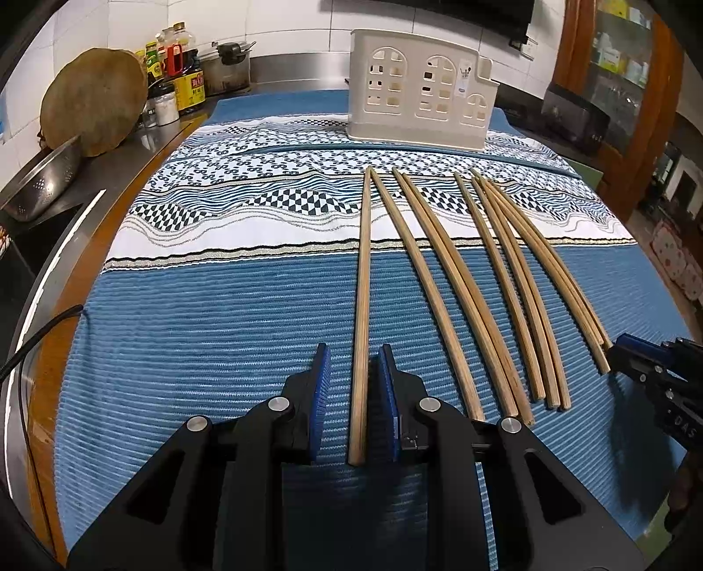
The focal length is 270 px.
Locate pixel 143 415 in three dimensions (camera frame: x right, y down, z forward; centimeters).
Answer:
(-10.8, 6.7, 9.5)

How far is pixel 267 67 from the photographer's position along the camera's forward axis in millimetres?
748

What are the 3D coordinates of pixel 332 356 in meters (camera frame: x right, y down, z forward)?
(-0.011, 0.036, 0.130)

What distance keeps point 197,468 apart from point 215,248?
0.511ft

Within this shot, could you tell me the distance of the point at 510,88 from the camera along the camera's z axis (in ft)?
2.957

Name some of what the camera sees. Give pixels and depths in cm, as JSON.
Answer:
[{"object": "white holder", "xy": [418, 92], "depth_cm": 25.1}, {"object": "blue cloth", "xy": [198, 343], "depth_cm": 12.7}]

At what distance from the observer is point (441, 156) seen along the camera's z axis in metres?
0.296

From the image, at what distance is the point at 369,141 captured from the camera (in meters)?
0.296

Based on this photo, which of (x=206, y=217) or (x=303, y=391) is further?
(x=206, y=217)

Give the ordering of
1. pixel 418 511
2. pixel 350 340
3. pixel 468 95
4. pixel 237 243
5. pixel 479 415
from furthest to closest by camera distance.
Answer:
pixel 468 95 → pixel 237 243 → pixel 350 340 → pixel 479 415 → pixel 418 511

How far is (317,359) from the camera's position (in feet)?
0.347

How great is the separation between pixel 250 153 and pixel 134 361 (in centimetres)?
24.5

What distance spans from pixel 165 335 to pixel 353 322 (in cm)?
10.9

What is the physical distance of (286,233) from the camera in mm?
185

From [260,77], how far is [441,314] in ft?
3.623

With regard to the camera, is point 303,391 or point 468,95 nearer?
point 303,391

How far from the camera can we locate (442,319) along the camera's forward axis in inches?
5.63

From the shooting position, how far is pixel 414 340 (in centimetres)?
13.9
